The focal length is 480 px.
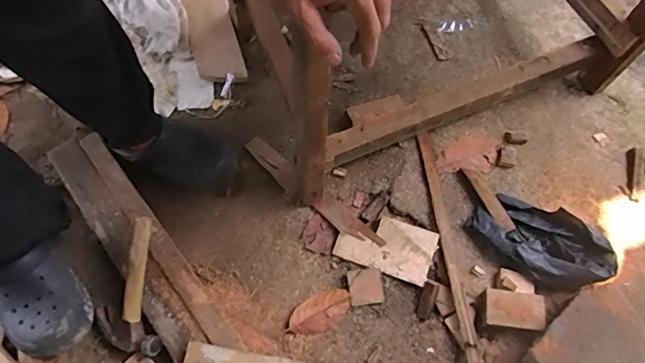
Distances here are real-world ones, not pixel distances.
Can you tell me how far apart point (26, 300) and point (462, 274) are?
0.722 meters

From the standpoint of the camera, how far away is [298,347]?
0.809 m

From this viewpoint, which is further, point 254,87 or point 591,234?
point 254,87

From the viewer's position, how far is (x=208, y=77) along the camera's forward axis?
101.3cm

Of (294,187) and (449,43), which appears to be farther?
(449,43)

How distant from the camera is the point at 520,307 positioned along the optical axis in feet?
2.618

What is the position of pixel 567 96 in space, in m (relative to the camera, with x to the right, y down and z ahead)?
(0.538, -0.187, 1.043)

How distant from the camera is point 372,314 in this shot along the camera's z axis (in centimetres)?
84.3

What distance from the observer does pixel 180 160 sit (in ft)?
3.050

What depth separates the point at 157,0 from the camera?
105.1 cm

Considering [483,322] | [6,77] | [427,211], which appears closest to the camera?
[483,322]

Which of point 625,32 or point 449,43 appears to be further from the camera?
point 449,43

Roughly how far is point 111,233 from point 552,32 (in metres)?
1.049

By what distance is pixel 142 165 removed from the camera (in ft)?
3.058

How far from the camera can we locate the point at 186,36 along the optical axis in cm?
104.3

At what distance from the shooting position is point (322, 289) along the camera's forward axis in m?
0.863

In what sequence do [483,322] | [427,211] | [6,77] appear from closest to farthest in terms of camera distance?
[483,322]
[427,211]
[6,77]

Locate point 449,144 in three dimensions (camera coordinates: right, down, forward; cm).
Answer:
(26.0, -7.6, 97.5)

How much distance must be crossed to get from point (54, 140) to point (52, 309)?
0.415 meters

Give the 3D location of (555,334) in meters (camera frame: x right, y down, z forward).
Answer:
(0.370, 0.242, 0.754)

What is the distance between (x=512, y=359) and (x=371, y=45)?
630mm

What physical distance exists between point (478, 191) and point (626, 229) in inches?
11.32

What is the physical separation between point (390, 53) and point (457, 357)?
641mm
